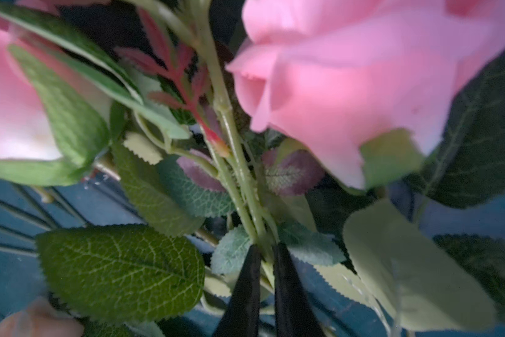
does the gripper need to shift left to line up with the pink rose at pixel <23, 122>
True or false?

True.

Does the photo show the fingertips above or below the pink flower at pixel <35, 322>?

Above.

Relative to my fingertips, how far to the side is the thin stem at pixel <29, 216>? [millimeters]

146 millimeters left.

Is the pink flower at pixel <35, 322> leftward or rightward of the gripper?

Left.

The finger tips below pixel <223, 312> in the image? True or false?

False.

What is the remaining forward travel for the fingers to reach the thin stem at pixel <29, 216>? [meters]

0.030 meters.

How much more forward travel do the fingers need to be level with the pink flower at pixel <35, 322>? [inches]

0.3 inches.

